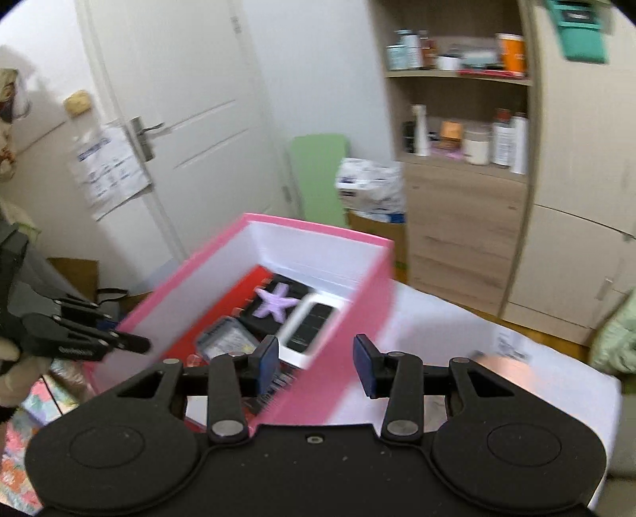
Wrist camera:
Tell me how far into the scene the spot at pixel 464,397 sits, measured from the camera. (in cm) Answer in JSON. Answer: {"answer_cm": 6.5}
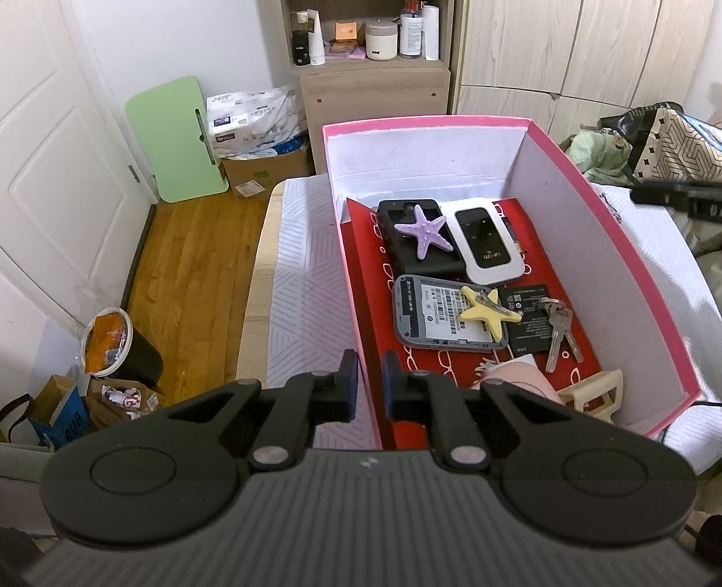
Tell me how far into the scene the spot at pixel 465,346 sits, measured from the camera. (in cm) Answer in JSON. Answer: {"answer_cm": 23.7}
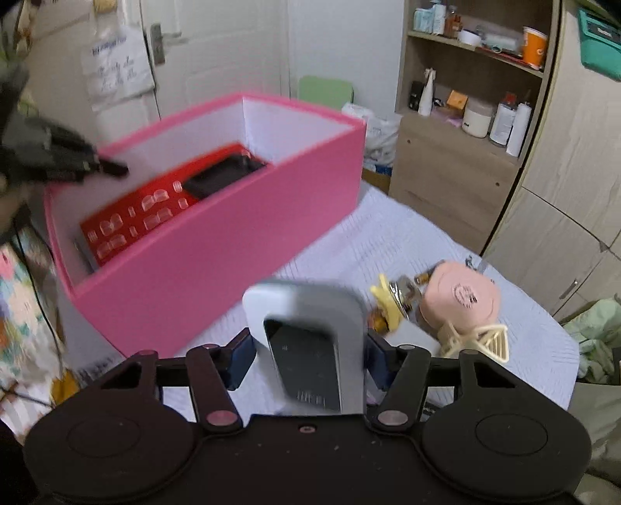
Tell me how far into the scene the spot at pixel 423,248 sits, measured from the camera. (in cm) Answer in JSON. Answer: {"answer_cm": 27.2}
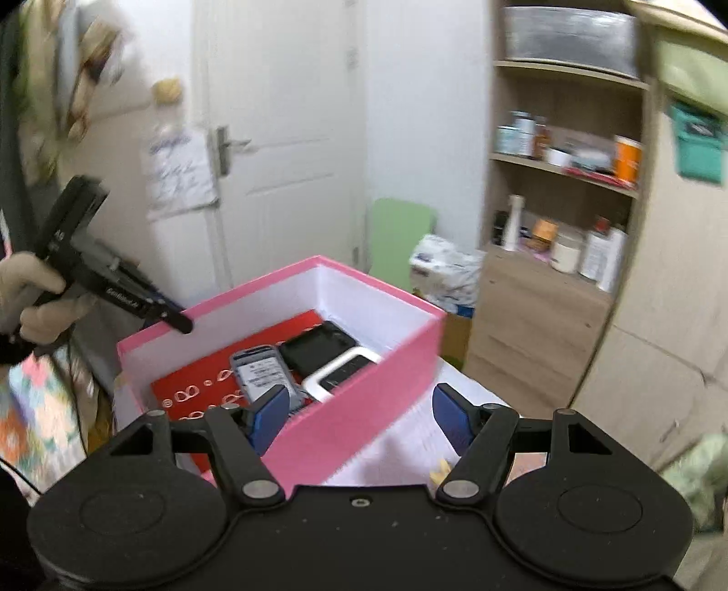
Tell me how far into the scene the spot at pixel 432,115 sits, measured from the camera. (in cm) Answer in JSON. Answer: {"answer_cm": 121.6}
